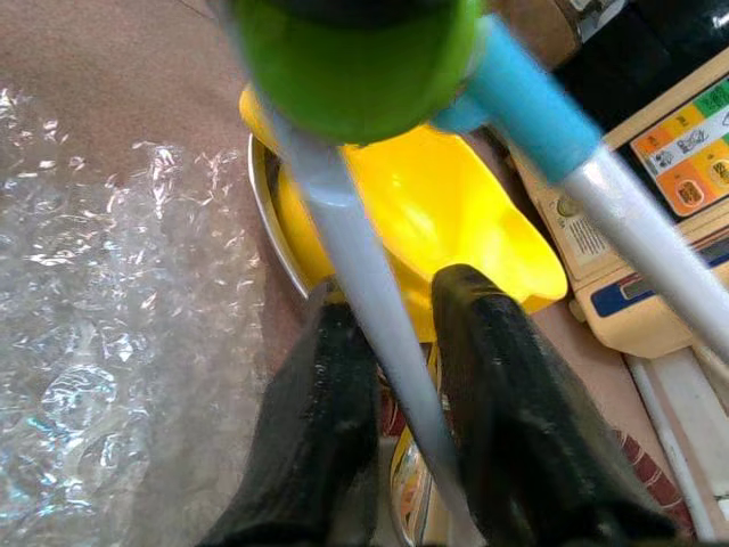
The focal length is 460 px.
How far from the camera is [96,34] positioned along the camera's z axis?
0.176m

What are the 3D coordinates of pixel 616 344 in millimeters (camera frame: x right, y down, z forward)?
(172, 53, 306)

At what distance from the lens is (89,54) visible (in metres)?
0.168

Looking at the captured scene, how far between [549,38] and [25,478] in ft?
1.286

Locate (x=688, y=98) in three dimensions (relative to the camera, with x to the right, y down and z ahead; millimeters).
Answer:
(210, -108, 293)

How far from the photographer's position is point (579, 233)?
32.5 centimetres

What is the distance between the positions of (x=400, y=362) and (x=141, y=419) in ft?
0.189

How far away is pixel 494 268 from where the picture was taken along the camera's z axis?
0.207 meters

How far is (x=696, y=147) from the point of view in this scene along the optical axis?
28.4 cm

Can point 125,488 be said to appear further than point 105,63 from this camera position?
No

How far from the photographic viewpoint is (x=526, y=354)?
62 mm

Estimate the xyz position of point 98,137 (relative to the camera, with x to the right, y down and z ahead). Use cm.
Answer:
(-8.3, -4.1, 14.4)

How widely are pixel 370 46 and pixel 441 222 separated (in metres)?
0.176

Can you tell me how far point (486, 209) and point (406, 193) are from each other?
0.130 feet

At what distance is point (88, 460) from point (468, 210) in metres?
0.183

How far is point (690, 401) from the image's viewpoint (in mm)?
378

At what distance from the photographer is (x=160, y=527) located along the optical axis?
8.5 cm

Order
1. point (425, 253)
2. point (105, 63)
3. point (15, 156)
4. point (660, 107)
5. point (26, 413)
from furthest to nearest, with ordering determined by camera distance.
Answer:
point (660, 107) > point (425, 253) > point (105, 63) > point (15, 156) > point (26, 413)

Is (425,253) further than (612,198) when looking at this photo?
Yes

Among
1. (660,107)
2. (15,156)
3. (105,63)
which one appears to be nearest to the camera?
(15,156)

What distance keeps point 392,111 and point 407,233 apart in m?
0.163

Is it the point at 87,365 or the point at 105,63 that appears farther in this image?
the point at 105,63

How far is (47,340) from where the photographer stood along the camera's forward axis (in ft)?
0.290
